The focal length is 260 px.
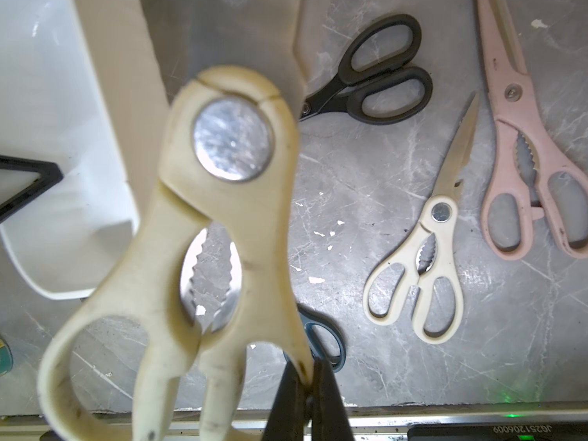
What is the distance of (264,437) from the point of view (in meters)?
0.062

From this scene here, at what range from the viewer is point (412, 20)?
0.200 m

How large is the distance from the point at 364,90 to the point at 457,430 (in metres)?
0.299

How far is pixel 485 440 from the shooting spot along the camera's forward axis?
23.1 centimetres

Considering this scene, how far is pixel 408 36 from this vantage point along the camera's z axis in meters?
0.208

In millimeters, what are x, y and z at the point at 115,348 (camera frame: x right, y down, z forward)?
(-251, 168, 374)

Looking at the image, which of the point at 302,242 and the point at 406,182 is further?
the point at 302,242

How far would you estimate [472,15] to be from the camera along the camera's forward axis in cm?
19.4

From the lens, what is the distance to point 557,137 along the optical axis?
0.624 feet

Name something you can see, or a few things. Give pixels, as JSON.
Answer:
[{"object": "cream shears", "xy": [265, 232]}]

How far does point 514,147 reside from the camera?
198mm

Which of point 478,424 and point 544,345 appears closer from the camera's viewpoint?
point 544,345

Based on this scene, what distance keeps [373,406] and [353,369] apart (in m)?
0.042

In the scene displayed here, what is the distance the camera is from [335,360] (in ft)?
0.904

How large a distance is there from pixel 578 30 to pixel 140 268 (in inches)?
11.50

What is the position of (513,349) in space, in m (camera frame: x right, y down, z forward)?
(0.191, 0.104, 0.223)

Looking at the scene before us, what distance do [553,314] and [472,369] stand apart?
7.9 cm

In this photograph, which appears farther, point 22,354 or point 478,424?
point 22,354
